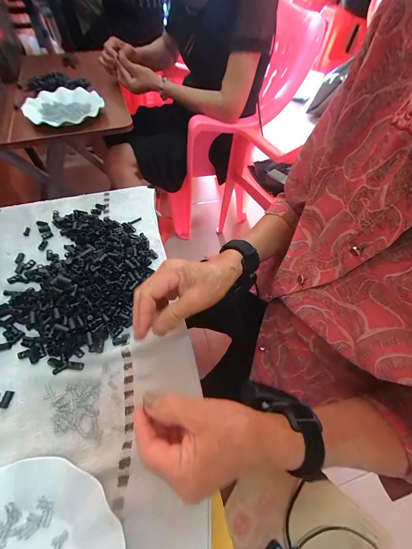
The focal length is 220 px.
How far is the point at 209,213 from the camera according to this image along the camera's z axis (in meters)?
1.502

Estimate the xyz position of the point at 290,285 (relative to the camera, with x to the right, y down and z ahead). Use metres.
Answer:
(0.116, 0.015, 0.308)

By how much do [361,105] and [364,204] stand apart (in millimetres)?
90

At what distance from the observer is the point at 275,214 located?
1.166 ft

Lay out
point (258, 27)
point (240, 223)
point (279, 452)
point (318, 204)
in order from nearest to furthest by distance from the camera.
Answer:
point (279, 452) < point (318, 204) < point (258, 27) < point (240, 223)

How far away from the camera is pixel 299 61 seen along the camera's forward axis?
2.139 ft

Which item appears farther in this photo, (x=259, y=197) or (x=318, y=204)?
(x=259, y=197)

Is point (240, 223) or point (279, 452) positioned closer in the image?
point (279, 452)

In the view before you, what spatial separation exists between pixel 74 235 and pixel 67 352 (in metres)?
0.204

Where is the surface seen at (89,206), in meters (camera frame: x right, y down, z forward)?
(-0.232, -0.136, 0.447)

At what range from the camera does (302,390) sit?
0.345 metres

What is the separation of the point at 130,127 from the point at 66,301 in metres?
0.496

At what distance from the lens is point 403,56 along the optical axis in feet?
0.582

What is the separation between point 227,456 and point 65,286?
27.8 cm

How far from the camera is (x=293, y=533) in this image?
41.6 cm

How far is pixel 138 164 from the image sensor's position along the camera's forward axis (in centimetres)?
73.2

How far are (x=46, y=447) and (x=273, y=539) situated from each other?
0.444 m

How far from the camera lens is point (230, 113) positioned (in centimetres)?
64.4

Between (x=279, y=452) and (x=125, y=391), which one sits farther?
(x=125, y=391)

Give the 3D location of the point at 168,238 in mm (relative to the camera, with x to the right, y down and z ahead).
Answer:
(-177, -166, 1044)

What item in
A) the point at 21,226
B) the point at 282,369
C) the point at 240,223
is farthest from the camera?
the point at 240,223

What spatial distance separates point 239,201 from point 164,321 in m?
0.909

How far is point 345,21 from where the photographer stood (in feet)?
5.891
